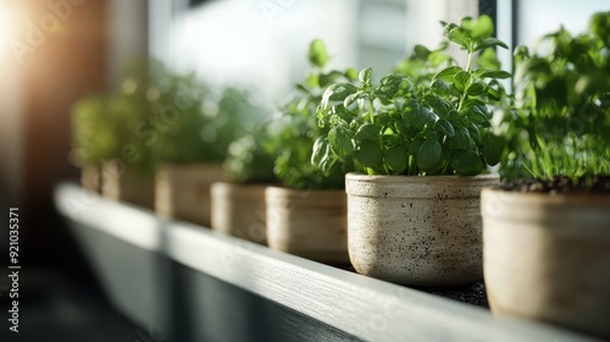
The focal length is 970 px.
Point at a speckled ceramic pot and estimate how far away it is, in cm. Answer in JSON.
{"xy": [416, 227], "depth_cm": 81.4}
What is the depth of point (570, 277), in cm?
65.3
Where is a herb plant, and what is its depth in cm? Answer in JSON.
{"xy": [417, 114], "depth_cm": 79.8}
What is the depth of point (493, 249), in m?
0.703
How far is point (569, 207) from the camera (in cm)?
65.3
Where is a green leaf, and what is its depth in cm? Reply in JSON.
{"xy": [491, 44], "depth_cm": 81.2}
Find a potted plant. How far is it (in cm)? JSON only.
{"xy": [415, 150], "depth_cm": 81.9}
